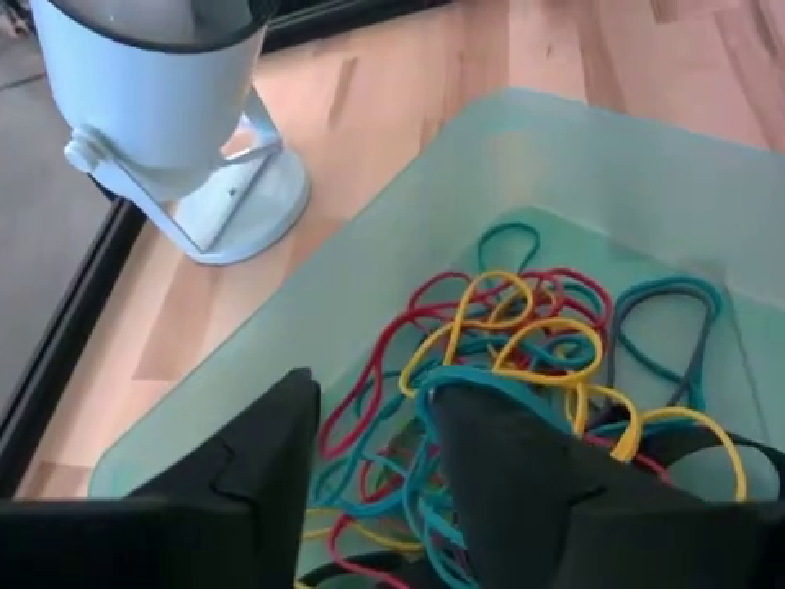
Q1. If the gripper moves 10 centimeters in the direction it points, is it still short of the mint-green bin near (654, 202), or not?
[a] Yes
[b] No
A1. a

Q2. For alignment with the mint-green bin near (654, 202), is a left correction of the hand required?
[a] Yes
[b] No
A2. b

